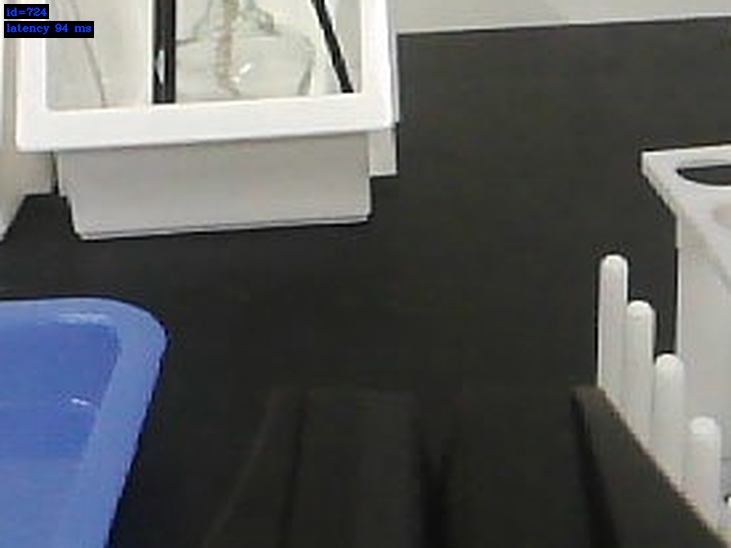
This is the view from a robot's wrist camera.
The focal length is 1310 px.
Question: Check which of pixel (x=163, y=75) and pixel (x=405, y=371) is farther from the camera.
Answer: Pixel (x=163, y=75).

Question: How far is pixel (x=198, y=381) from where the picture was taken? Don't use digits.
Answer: Four hundred eighty-one millimetres.

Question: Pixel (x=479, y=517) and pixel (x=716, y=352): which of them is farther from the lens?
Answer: Pixel (x=716, y=352).

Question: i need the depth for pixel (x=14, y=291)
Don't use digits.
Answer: Five hundred fifty millimetres.

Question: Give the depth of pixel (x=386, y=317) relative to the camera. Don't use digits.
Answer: Five hundred eleven millimetres.

